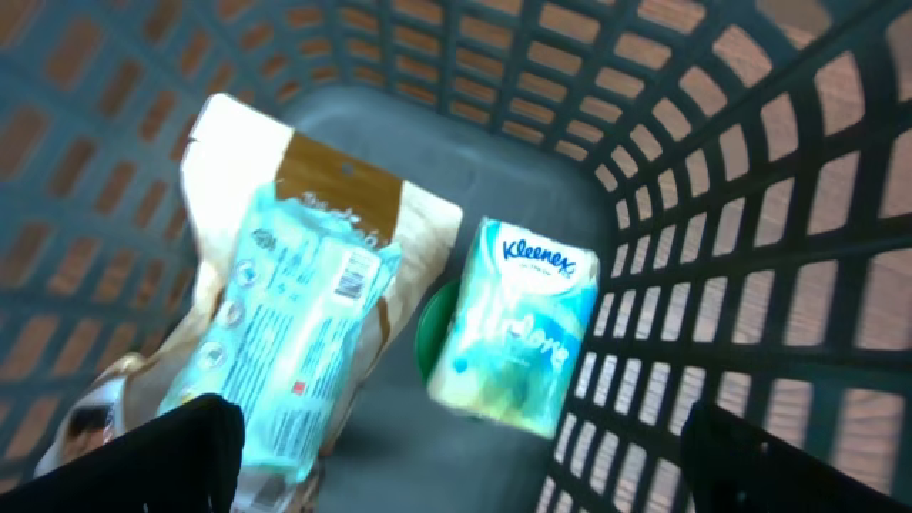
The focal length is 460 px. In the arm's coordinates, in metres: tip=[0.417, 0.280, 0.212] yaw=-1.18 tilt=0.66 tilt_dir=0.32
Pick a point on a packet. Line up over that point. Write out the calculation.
Packet: pixel (271, 361)
Spot straight below the gripper: (443, 390)
Offset right in the image ≈ -0.077 m
Offset up in the image ≈ 0.010 m
Image right, in the arm's axes = (cos(yaw), sin(yaw)) = (cos(-1.18), sin(-1.18)) = (0.381, -0.925)
Image up, in the arm's axes = (-sin(yaw), cos(yaw)) = (0.925, 0.381)
Move = offset right · image right + offset up · image up = -0.077 · (0.381, -0.925) + 0.010 · (0.925, 0.381) = (-0.020, 0.075) m
Goal = tip + move = (0.417, 0.280) + (-0.020, 0.075) = (0.397, 0.355) m
Distance to move = √((-0.020)² + 0.075²) = 0.078 m
Lined up to begin with (within 0.02 m)? 0.078 ≥ 0.02, so no
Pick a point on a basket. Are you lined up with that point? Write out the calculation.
Basket: pixel (676, 130)
Spot straight below the gripper: (443, 390)
Offset right in the image ≈ 0.107 m
Offset up in the image ≈ 0.116 m
Image right, in the arm's axes = (cos(yaw), sin(yaw)) = (cos(-1.18), sin(-1.18)) = (0.381, -0.925)
Image up, in the arm's axes = (-sin(yaw), cos(yaw)) = (0.925, 0.381)
Move = offset right · image right + offset up · image up = 0.107 · (0.381, -0.925) + 0.116 · (0.925, 0.381) = (0.148, -0.055) m
Goal = tip + move = (0.417, 0.280) + (0.148, -0.055) = (0.565, 0.225) m
Distance to move = √(0.148² + (-0.055)²) = 0.158 m
Lined up (within 0.02 m)? 0.158 ≥ 0.02, so no
